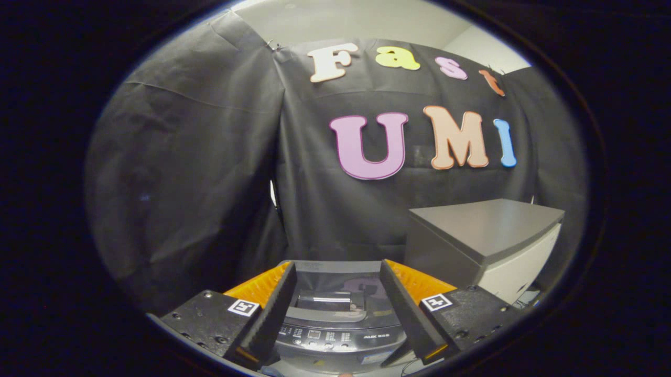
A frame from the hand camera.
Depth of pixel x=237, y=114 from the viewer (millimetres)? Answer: Roughly 383 mm.
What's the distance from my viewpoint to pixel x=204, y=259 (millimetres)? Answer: Roughly 275 mm.
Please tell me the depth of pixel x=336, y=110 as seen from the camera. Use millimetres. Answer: Roughly 637 mm.
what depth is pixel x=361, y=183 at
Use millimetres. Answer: Roughly 688 mm.
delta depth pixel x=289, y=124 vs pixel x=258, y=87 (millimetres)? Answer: Roughly 172 mm.
